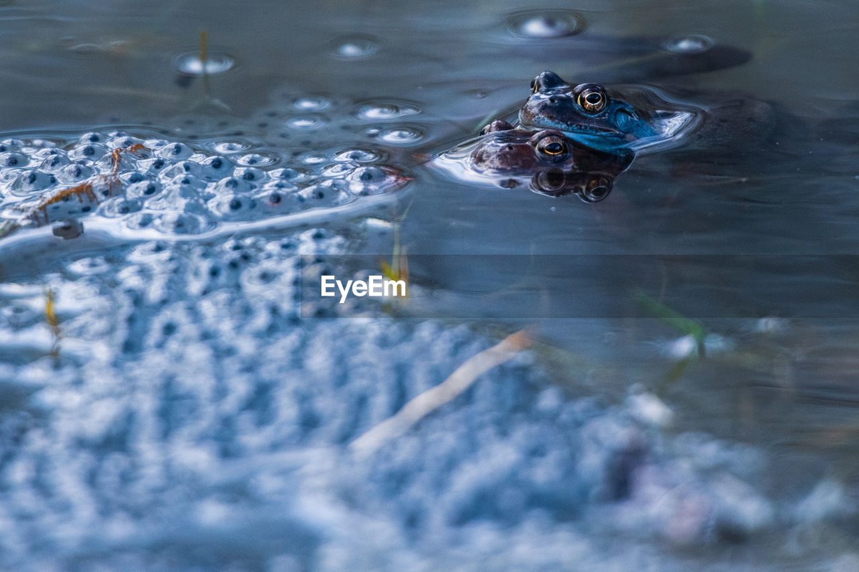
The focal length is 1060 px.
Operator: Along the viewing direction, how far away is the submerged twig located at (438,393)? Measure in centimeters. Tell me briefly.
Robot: Roughly 18.8 cm from the viewpoint.
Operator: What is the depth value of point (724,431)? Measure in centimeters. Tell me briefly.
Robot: Depth: 18.2 cm.
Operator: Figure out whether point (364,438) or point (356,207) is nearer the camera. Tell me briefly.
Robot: Looks like point (364,438).
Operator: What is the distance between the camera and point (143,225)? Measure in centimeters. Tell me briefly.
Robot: 22.1 cm or so.
